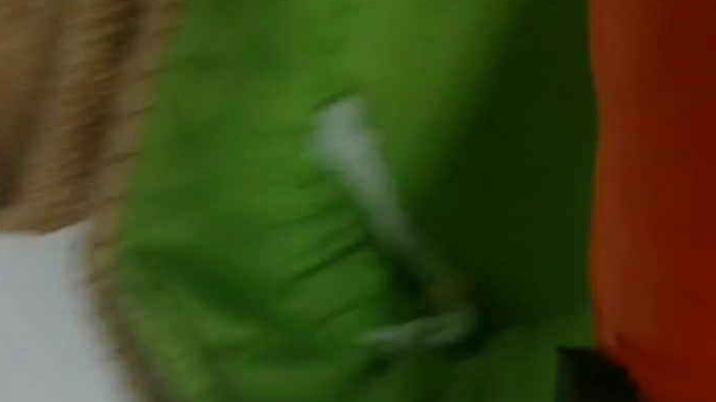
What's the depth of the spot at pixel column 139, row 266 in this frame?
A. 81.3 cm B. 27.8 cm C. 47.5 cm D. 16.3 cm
B
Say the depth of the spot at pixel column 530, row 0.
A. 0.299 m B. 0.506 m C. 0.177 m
A
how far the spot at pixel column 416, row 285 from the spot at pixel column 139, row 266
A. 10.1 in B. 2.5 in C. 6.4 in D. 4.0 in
D
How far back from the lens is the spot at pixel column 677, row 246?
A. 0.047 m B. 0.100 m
B
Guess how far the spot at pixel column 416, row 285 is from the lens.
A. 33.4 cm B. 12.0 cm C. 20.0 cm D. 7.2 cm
A
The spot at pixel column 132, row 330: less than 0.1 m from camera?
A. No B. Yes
A
